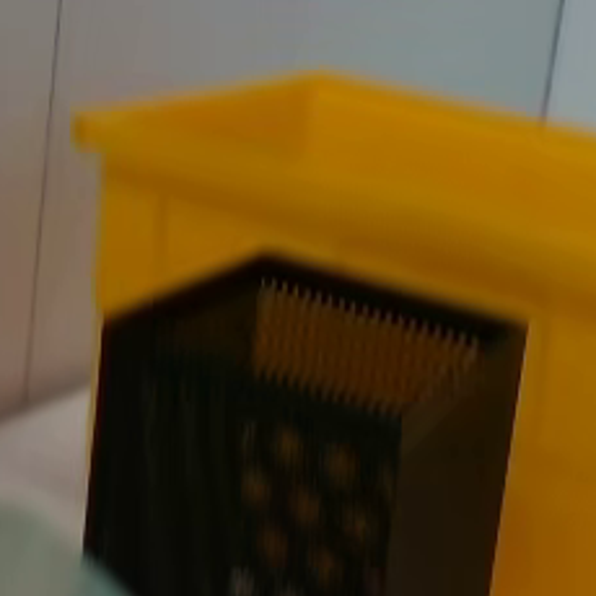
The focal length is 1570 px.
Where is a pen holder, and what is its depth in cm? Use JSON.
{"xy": [307, 527], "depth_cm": 31.7}
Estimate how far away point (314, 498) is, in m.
0.315
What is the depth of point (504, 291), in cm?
40.4
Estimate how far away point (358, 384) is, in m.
0.383
